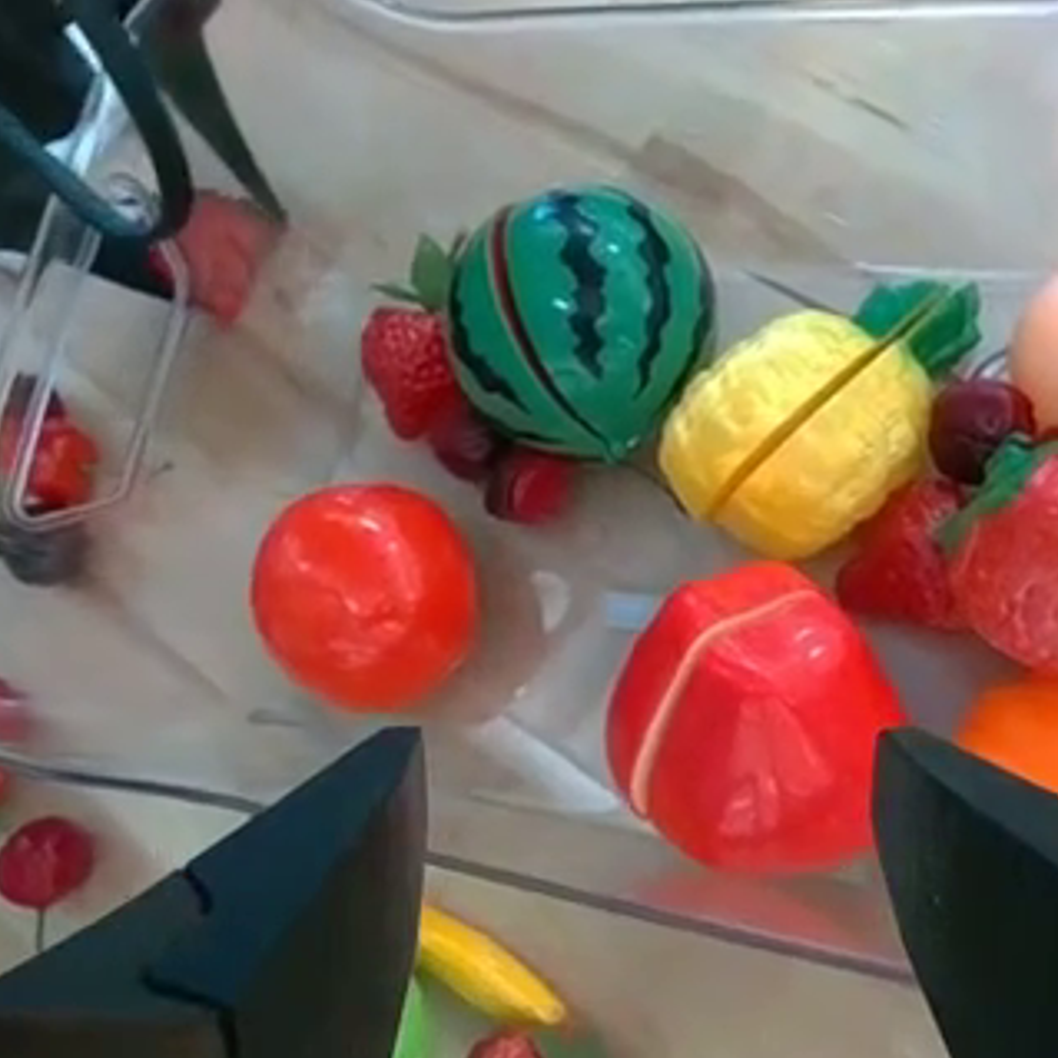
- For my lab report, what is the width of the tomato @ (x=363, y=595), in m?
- 0.052 m.
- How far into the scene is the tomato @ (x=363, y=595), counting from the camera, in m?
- 0.245 m.
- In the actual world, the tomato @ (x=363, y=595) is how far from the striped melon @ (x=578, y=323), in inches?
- 3.0 in.
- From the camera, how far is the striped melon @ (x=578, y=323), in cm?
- 23.7 cm.
